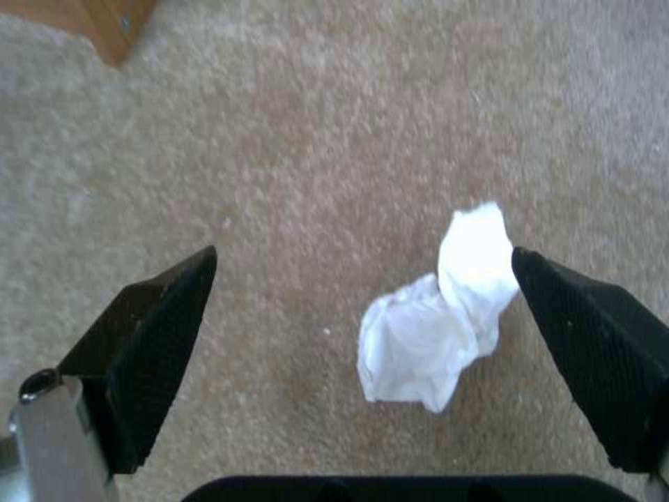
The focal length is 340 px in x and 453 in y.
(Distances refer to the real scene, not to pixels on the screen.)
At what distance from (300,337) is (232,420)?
4.7cm

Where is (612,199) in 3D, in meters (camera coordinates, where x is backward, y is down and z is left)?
(-0.223, -0.025, -0.184)

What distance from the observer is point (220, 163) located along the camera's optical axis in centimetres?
22.6

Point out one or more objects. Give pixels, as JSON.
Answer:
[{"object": "tissue wad", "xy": [436, 314]}]

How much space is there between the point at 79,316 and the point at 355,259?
0.522 ft

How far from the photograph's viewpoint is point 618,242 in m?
0.213

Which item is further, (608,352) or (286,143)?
(286,143)

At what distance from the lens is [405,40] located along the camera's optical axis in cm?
26.7

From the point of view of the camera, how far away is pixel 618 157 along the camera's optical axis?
0.234 metres

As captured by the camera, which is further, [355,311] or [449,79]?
[449,79]

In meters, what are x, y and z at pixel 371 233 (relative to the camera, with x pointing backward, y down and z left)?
(-0.212, -0.008, -0.023)

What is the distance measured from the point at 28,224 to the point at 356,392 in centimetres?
21.4

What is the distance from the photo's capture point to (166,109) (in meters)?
0.240

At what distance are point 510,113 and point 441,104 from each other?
0.050m

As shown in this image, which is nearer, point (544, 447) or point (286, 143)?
point (544, 447)

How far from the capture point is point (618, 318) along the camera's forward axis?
0.259ft

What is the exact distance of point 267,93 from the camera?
9.71 inches

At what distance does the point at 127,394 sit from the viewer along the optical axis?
71 mm
